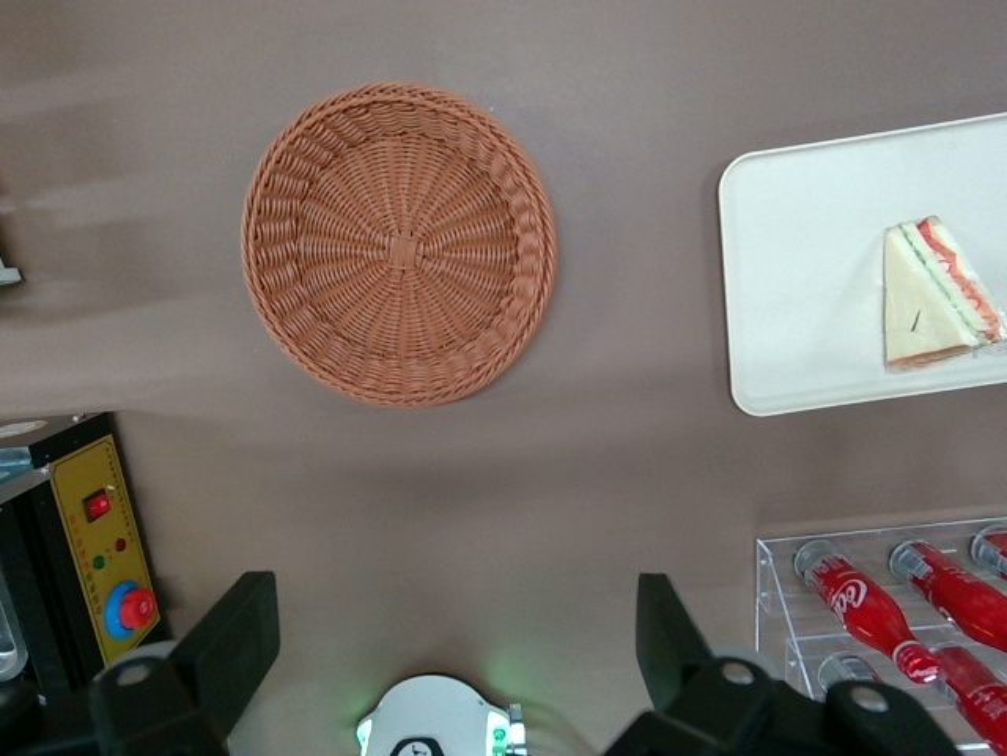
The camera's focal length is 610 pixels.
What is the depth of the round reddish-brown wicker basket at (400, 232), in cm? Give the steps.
True size ≈ 29.2 cm
Opposite edges: (398, 82), (398, 405)
Size in the image = 405 - 82 = 323 px
Depth = focal length · true size / size in the image = 610 · 29.2 / 323 = 55.1 cm
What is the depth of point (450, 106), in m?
0.530
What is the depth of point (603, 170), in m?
0.593
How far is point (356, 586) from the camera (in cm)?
70.9
